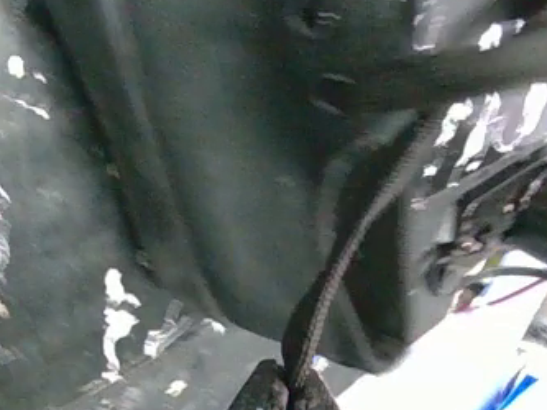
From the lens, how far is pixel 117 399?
25.0 centimetres

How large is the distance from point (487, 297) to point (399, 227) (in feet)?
1.370

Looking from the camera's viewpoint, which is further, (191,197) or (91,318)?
(91,318)

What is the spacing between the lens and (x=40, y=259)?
191mm

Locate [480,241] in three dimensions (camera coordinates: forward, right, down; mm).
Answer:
(456, 134, 24)

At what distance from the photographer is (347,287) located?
7.84 inches

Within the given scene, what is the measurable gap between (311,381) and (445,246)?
1.080 feet

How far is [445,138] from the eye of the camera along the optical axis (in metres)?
0.361

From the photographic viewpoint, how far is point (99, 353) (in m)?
0.229

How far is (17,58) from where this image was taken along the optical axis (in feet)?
0.528

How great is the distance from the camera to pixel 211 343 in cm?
28.2

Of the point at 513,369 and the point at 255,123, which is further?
the point at 513,369

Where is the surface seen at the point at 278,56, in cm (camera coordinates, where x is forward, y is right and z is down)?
(15.6, 0.1, -3.1)

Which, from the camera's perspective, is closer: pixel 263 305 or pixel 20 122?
pixel 20 122

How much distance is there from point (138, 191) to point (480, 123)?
0.249 metres

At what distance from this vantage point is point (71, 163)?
185 mm

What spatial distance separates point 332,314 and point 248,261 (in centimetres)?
3.0
